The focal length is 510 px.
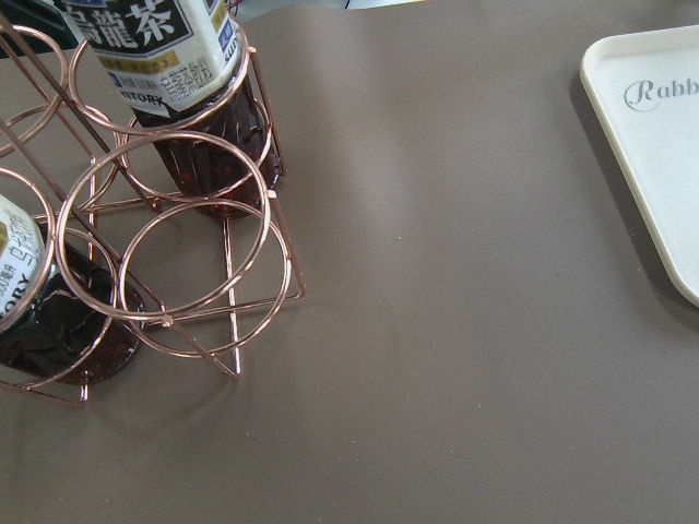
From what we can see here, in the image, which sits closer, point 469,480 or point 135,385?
point 469,480

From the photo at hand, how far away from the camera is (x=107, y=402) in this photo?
29.1 centimetres

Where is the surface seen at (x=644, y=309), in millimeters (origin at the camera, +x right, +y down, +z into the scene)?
(177, 27, 305)

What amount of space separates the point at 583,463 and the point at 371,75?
295 mm

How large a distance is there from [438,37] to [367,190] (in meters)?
0.151

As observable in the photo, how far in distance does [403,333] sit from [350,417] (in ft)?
0.190

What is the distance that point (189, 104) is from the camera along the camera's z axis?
235 millimetres

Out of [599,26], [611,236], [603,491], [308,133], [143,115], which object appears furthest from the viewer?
[599,26]

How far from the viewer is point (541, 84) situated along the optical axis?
378 millimetres

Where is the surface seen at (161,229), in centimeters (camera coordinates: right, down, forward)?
(-12.5, -2.3, 33.5)

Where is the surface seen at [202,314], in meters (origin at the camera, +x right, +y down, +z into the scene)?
(-0.089, 0.030, 0.305)

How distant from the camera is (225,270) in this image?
323 mm

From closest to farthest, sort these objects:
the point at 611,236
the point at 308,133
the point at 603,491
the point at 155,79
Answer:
the point at 155,79
the point at 603,491
the point at 611,236
the point at 308,133

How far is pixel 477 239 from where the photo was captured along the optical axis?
1.073ft

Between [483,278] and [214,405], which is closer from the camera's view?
[214,405]

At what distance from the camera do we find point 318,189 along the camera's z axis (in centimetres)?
34.5

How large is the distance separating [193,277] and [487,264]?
185mm

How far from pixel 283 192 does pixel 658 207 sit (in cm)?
24.7

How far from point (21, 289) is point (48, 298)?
0.72 inches

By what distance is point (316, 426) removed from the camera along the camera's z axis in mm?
283

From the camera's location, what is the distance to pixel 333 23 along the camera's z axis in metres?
0.407

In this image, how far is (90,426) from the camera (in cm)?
28.6

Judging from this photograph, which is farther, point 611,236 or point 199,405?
point 611,236
